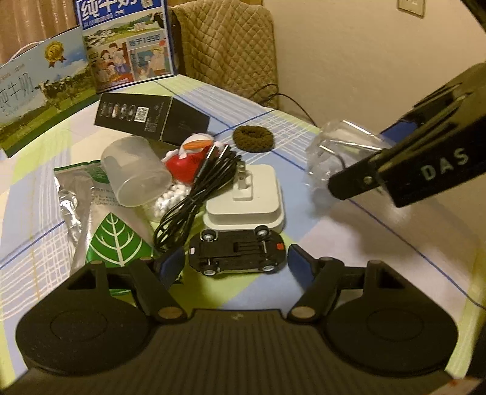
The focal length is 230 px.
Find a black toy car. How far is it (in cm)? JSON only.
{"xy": [237, 252], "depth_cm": 15.2}
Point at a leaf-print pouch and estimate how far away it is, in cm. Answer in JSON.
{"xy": [100, 218], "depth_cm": 14.5}
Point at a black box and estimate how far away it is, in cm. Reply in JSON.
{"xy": [151, 117], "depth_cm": 19.9}
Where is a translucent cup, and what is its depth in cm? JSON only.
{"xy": [134, 170], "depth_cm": 17.6}
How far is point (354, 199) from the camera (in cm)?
20.0
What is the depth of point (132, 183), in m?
0.169
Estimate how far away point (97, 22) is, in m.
0.330
